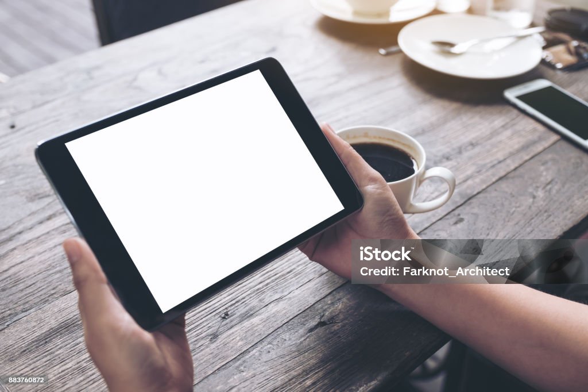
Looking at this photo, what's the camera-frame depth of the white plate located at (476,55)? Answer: Roughly 71.6 centimeters from the viewpoint.
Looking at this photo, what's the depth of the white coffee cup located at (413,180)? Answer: Roughly 48.0 centimeters from the viewpoint.
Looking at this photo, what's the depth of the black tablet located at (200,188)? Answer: Roughly 42.6 centimeters from the viewpoint.
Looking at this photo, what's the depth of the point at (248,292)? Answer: Roughly 47.6 centimeters from the viewpoint.
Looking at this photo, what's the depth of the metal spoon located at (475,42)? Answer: Roughly 72.2 centimeters from the viewpoint.
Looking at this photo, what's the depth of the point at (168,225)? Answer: Roughly 41.2 centimeters from the viewpoint.
